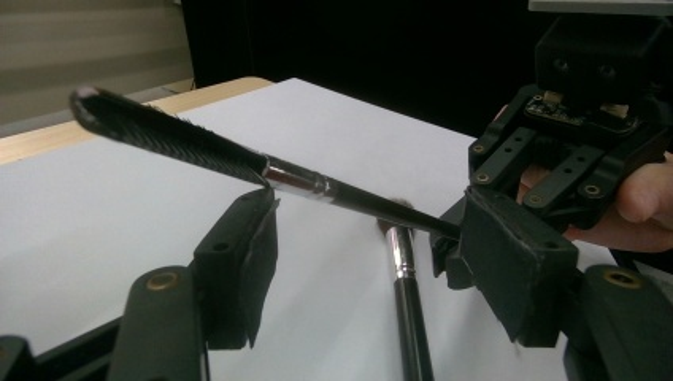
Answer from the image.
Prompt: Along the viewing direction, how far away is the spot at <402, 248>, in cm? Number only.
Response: 25.9

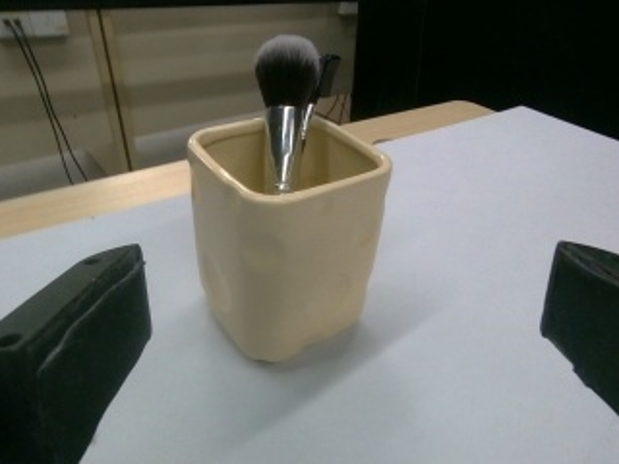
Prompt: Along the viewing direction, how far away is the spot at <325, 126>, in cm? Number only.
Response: 23.2

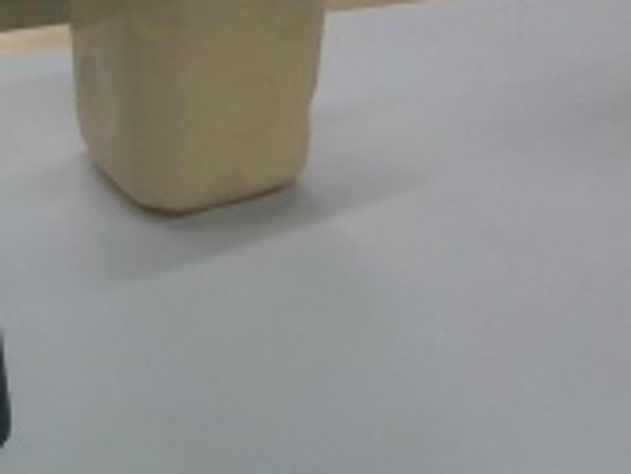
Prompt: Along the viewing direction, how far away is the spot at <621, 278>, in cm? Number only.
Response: 30.9

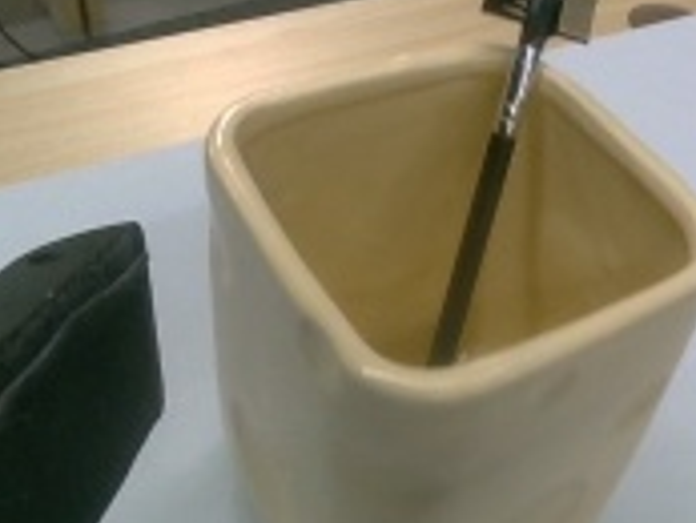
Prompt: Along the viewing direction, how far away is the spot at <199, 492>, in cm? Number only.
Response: 23.7

